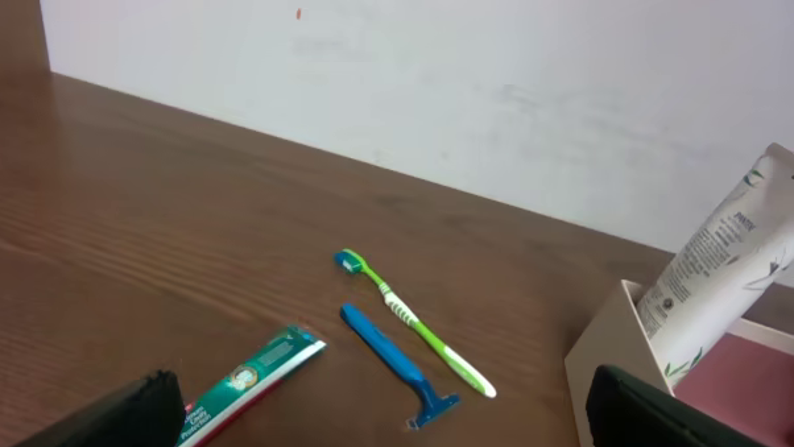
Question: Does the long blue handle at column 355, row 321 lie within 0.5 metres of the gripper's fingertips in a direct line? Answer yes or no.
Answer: Yes.

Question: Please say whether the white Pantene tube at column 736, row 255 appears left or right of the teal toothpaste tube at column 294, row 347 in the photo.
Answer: right

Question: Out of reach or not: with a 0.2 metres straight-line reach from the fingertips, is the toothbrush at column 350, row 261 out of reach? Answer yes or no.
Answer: Yes.

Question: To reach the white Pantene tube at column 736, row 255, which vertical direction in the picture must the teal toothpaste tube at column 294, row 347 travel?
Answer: up

